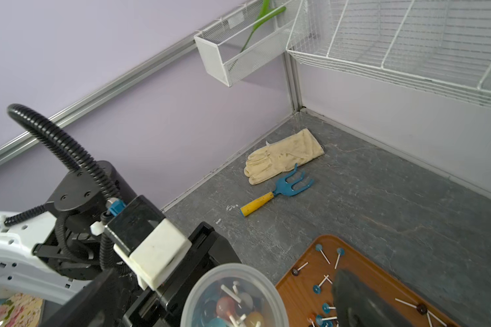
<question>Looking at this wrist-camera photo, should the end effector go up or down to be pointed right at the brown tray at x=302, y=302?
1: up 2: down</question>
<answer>2</answer>
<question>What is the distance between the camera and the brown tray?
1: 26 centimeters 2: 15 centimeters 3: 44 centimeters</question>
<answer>3</answer>
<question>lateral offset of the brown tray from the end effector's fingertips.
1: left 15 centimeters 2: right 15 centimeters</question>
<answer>2</answer>
